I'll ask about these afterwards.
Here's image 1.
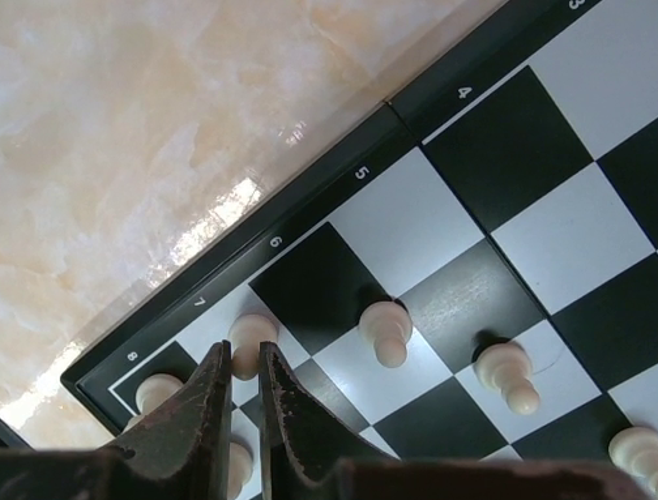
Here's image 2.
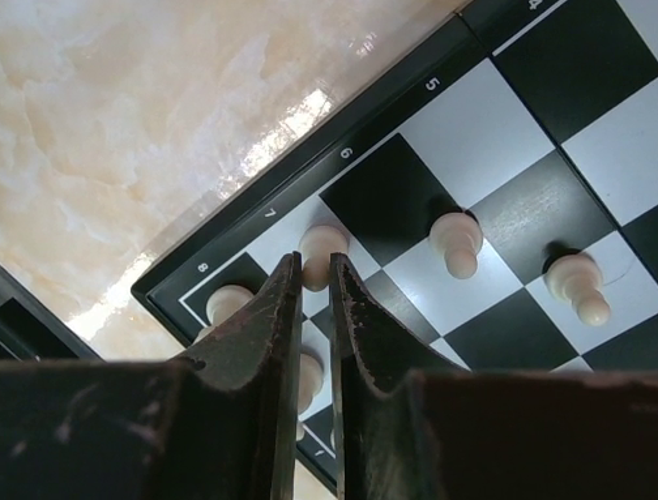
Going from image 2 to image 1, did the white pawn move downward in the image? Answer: Yes
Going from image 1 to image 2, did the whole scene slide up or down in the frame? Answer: Up
